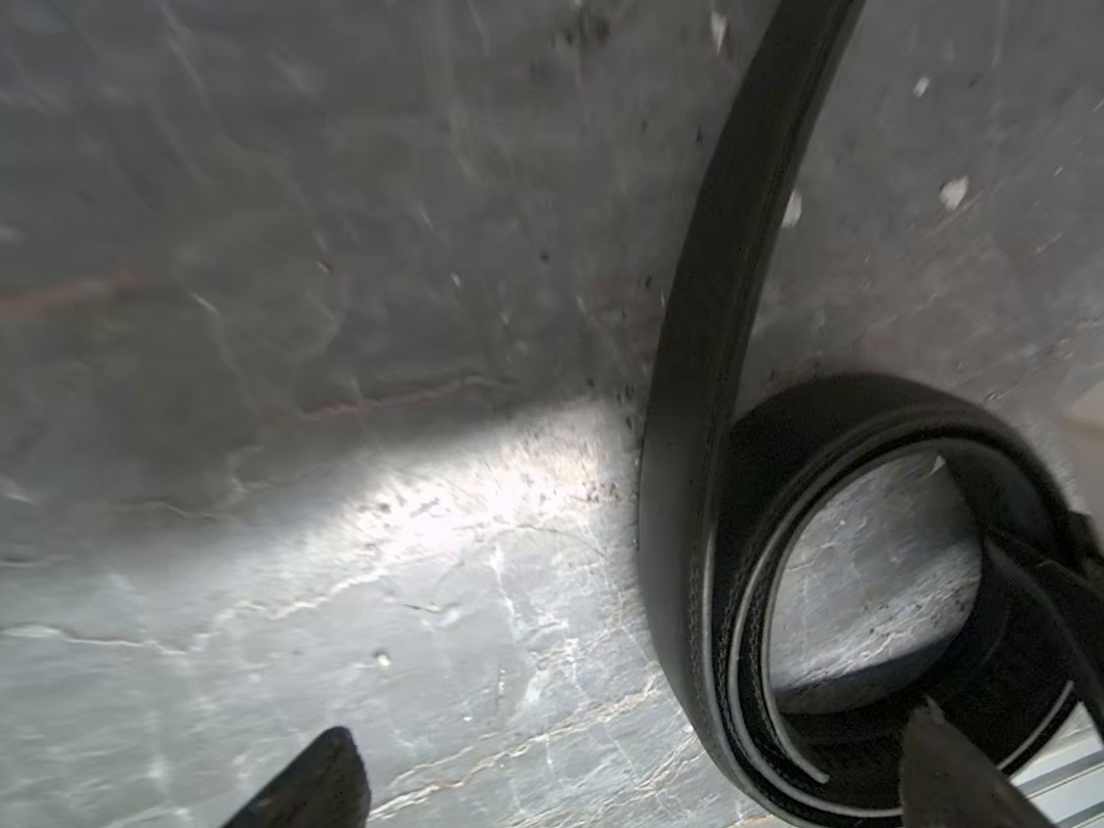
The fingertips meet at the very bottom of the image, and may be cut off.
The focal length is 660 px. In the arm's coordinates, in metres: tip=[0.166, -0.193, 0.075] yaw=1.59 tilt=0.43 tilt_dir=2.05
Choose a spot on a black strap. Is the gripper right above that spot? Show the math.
Black strap: at (987, 682)
Going straight down, the gripper lands at: (532, 566)
Gap right in the image ~ 0.138 m
Gap up in the image ~ -0.060 m
Image right, in the arm's axes = (cos(yaw), sin(yaw)) = (cos(1.59), sin(1.59)) = (-0.019, 1.000)
Image up, in the arm's axes = (-sin(yaw), cos(yaw)) = (-1.000, -0.019)
Move = gap right * image right + gap up * image up = 0.138 * (-0.019, 1.000) + (-0.060) * (-1.000, -0.019) = (0.057, 0.139) m
Goal = tip + move = (0.166, -0.193) + (0.057, 0.139) = (0.223, -0.054) m
Distance to move = sqrt(0.057**2 + 0.139**2) = 0.150 m
Lined up (within 0.02 m)? 0.150 >= 0.02, so no
